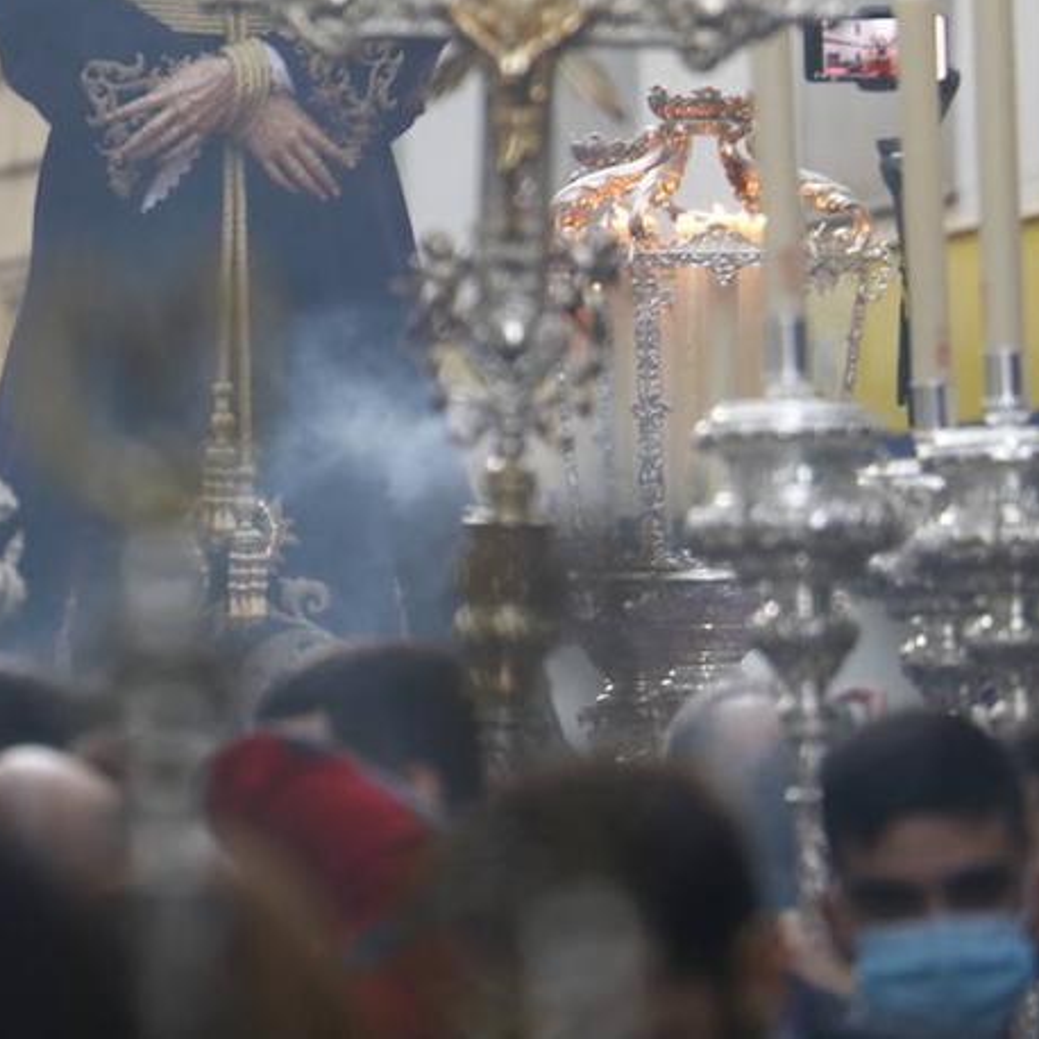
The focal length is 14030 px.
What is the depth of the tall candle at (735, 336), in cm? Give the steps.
Edges: (736, 269), (736, 398)
True size ~ 14.6 cm
Size in the image = 398 - 269 = 129 px
Depth = focal length * true size / size in the image = 14030 * 14.6 / 129 = 1587.9 cm
